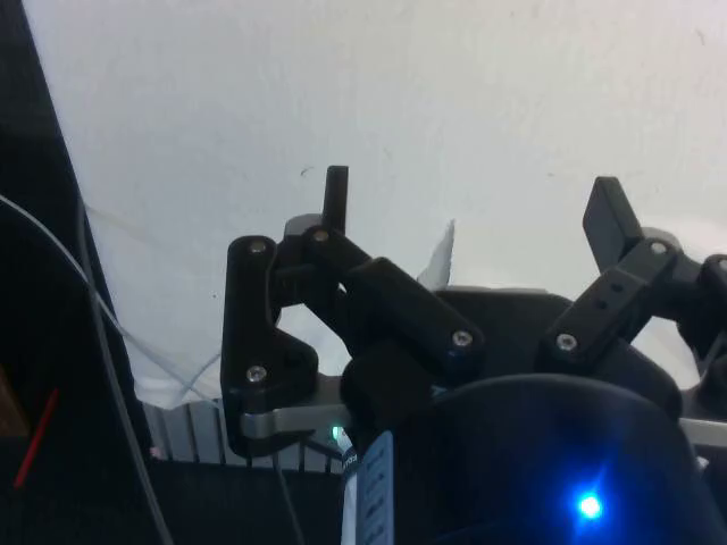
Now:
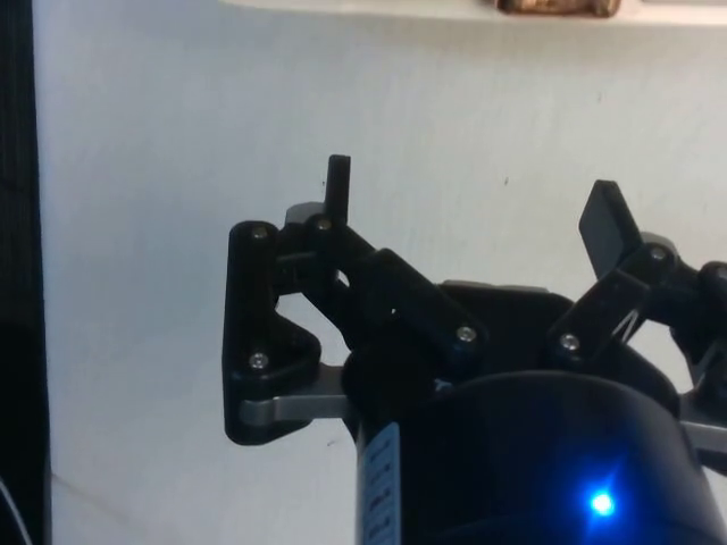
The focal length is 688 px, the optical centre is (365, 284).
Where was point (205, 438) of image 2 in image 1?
[201, 184]
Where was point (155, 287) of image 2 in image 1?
[126, 49]
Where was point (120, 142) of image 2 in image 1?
out of view
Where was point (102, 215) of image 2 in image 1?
out of view
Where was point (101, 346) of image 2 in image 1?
[98, 110]
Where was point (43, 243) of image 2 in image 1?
[28, 21]
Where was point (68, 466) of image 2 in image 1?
[102, 219]
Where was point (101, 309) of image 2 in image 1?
[89, 75]
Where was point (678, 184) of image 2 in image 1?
out of view
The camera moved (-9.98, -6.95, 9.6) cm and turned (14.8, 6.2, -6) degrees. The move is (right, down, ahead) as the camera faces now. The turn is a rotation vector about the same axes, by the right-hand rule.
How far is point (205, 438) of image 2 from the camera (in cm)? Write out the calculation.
In image 1: (201, 184)
Lens distortion: small
With the camera's turn undone = (201, 184) rotated by (-14.8, -6.2, 6) degrees = (124, 341)
Shift in y = 341 - 438 = -97 px
Pixels from centre = 341 - 284 = 57 px
Depth = (focal length * move down - pixels from centre * move ahead) / shift = (688 * (-6.95) - 57 * 9.6) / (-97) = (-4781.6 - 547.2) / (-97) = -5328.8 / (-97) = 54.9 cm
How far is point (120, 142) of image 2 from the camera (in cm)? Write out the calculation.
In image 1: out of view, so can't triangulate
Depth by eye ~ 44.5 cm
